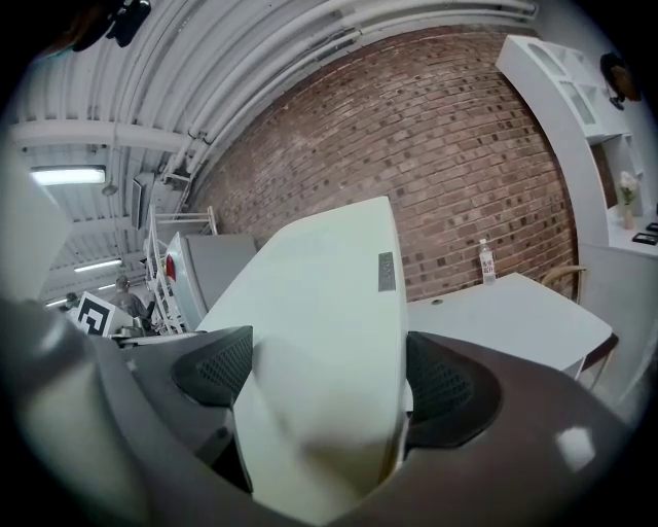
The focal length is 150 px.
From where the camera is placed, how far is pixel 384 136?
0.711 m

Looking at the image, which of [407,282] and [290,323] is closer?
[290,323]

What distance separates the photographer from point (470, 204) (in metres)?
0.599

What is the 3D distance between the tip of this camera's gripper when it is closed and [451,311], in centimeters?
71.3

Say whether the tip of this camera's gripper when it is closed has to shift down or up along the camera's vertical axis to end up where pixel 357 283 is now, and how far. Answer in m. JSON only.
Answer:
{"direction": "up", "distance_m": 0.037}

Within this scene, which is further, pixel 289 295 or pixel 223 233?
pixel 223 233

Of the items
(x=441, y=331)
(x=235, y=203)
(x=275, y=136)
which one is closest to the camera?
(x=441, y=331)

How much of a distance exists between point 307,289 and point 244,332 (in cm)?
5.0

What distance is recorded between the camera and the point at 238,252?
3.286ft

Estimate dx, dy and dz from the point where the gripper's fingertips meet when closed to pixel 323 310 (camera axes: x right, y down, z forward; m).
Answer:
(0.003, -0.021, -0.012)

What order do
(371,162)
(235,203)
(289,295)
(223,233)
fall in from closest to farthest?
1. (289,295)
2. (371,162)
3. (235,203)
4. (223,233)

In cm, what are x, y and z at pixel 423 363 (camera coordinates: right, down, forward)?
(4.4, 5.0, 5.9)

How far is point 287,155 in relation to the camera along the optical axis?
980 millimetres

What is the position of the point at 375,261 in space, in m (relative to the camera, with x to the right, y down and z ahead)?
(0.032, 0.002, 0.105)

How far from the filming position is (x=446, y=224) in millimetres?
669

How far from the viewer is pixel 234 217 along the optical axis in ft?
4.310

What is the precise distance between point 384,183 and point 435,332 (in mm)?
746

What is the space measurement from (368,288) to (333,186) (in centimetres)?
91.0

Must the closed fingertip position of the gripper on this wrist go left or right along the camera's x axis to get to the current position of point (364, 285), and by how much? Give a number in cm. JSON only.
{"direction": "right", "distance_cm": 2.9}

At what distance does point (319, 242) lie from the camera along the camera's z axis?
140 millimetres

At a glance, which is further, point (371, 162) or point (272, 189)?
point (272, 189)

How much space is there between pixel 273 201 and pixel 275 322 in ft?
3.800

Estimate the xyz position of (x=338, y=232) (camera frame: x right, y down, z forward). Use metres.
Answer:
(0.008, -0.025, 0.141)

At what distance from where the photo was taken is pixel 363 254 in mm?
112

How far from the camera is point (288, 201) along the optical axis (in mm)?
1032

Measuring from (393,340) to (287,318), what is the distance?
67mm

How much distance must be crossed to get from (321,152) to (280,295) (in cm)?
104.0
